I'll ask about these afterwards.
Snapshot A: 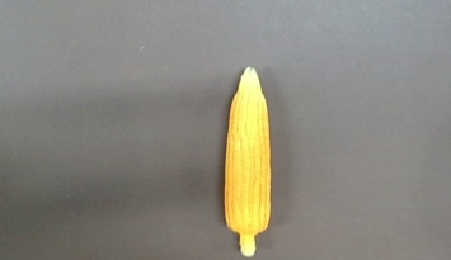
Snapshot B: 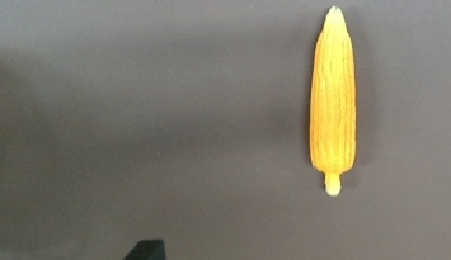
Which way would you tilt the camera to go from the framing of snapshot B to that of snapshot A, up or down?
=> up
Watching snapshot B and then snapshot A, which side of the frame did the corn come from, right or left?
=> right
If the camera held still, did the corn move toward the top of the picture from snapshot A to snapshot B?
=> yes
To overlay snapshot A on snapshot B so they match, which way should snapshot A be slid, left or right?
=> right
